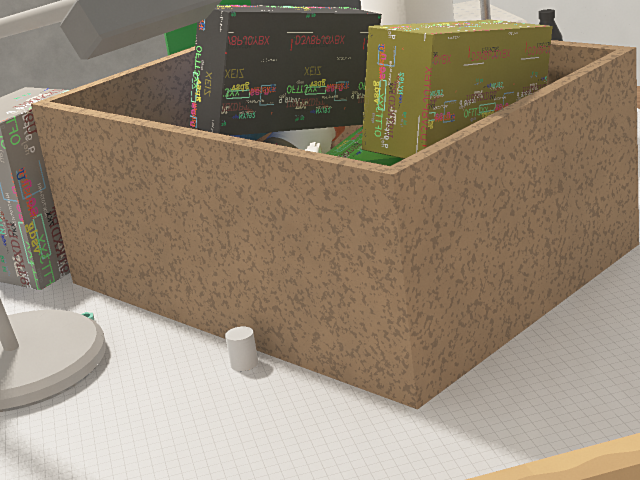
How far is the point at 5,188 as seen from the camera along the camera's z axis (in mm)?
995

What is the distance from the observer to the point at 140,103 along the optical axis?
1037mm

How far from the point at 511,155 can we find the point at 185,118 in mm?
391

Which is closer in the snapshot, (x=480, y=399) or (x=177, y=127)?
(x=480, y=399)

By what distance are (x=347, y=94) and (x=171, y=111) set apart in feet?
0.65

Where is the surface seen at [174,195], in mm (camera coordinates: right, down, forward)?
(-111, -34, 871)

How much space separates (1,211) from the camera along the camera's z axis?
1.01m

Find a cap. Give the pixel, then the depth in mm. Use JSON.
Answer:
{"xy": [241, 348], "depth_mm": 839}

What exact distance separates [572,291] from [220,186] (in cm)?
28.9

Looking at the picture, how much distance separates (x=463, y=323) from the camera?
79.0 centimetres

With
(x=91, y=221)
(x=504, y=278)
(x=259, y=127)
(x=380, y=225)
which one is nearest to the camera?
(x=380, y=225)

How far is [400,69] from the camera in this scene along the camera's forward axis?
2.664 ft

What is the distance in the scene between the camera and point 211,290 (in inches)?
34.84

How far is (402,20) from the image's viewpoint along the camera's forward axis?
1065 millimetres

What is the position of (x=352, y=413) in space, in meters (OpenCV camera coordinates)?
(0.022, 0.118, 0.775)

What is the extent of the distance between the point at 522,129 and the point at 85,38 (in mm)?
335

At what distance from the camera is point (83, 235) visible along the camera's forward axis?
3.244 ft

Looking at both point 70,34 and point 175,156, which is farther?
point 175,156
